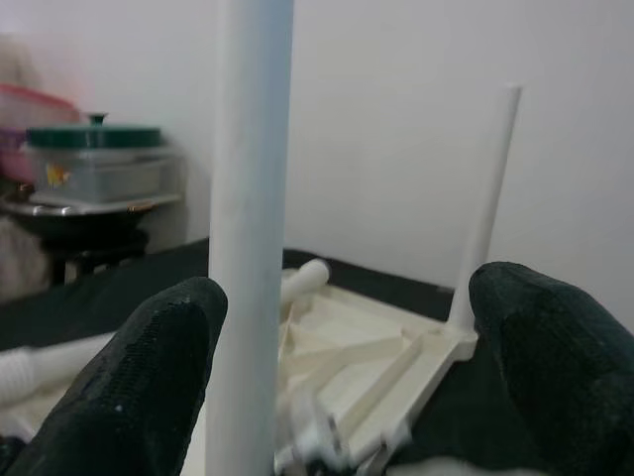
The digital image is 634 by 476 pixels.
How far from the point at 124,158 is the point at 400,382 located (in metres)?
0.828

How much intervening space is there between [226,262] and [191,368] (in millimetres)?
118

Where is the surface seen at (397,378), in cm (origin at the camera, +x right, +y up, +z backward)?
(9.5, -18.1, -52.3)

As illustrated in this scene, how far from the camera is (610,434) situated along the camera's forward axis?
5.8cm

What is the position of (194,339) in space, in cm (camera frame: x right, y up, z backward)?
(-2.5, -1.9, -7.8)

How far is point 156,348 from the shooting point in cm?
6.8

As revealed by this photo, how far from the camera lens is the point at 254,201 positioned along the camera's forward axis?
0.616 feet

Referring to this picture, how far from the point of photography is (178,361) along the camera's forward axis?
0.235 ft

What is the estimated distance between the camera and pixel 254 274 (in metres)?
0.187

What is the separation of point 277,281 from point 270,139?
0.067m

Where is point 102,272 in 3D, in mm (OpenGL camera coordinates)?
(-460, -69, -830)

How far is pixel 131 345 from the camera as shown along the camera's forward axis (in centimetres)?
6.7

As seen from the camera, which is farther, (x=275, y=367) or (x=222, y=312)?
(x=275, y=367)

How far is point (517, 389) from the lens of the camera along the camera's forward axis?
7.8 centimetres

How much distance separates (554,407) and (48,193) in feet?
3.854

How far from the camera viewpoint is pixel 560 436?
0.067 meters

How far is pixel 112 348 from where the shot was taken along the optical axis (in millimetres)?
67

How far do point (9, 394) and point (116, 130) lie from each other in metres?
0.696

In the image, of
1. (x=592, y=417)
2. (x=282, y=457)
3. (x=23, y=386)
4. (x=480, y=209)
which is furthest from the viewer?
(x=480, y=209)

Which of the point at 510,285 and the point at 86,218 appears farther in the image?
the point at 86,218

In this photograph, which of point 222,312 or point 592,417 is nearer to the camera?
point 592,417

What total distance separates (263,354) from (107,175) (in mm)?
921

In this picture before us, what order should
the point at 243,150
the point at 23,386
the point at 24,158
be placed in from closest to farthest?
the point at 243,150 < the point at 23,386 < the point at 24,158
